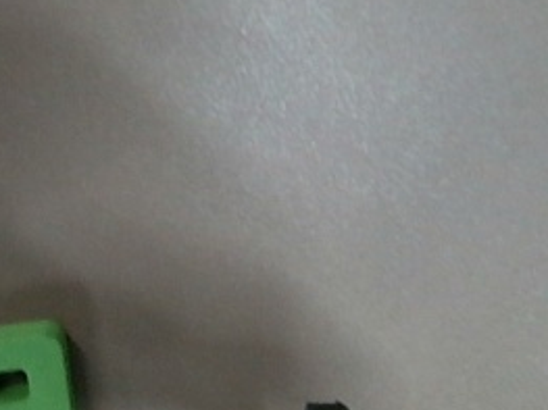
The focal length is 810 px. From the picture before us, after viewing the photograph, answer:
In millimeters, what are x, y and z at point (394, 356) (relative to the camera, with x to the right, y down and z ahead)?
(24, 31, 176)

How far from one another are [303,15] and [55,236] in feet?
0.21

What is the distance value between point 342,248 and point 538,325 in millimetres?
45

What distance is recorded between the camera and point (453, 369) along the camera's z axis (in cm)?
18.0

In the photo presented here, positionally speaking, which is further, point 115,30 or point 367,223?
point 367,223

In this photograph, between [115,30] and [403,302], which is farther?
[403,302]

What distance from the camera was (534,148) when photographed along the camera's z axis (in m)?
0.17

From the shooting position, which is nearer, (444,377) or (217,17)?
(217,17)

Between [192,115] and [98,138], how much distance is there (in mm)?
19

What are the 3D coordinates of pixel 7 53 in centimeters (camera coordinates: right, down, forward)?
(-5.0, -2.8, 14.4)

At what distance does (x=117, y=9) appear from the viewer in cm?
14.7

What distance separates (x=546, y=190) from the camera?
0.17m

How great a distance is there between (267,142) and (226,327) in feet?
0.13

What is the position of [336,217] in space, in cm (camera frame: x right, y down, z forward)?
(1.2, 0.2, 16.6)

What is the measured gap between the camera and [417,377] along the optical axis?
178mm

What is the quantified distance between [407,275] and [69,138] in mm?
74

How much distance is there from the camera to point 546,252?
178 millimetres

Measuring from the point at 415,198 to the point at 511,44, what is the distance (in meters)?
0.04

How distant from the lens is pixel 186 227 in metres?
0.16

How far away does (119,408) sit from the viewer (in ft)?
0.54

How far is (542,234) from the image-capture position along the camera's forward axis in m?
0.18
